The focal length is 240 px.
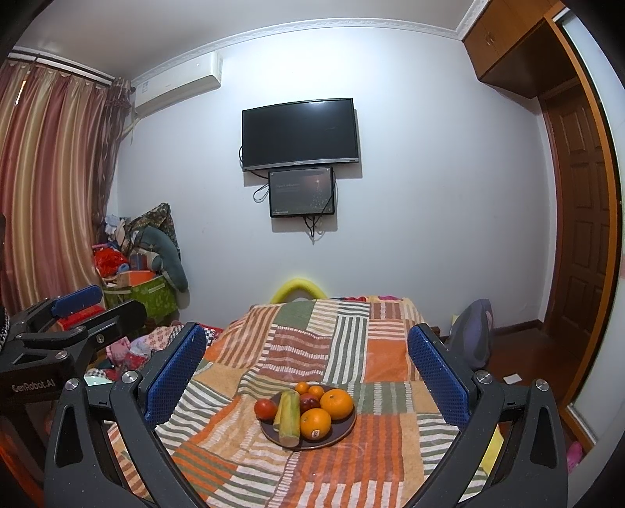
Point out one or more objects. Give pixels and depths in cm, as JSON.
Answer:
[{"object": "red tomato", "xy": [265, 409], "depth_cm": 40.0}, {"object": "striped patchwork cloth", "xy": [351, 352], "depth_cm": 63.9}, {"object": "dark plate", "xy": [343, 430], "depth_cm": 35.7}, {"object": "backpack", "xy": [471, 336], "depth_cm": 119.0}]

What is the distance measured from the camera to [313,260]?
5.055 ft

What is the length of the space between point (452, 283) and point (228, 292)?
5.191 ft

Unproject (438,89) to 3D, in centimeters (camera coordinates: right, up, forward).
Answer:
(93.8, 119.6, 119.5)

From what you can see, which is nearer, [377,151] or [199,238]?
[377,151]

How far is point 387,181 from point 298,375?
1242 mm

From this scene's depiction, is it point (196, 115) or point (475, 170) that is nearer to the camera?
point (475, 170)

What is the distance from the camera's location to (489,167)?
1.25 metres

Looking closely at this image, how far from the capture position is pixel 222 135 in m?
1.47

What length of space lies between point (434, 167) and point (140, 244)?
2.11 m

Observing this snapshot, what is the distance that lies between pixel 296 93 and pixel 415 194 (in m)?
1.04

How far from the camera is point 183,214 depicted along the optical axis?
5.280ft

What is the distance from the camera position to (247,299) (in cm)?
165.2

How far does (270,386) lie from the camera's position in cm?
53.7

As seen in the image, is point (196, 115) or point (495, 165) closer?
point (495, 165)

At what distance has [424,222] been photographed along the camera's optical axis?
1397 millimetres

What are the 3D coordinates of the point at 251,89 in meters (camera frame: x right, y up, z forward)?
(-0.381, 1.209, 1.384)

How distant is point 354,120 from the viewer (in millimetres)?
1282
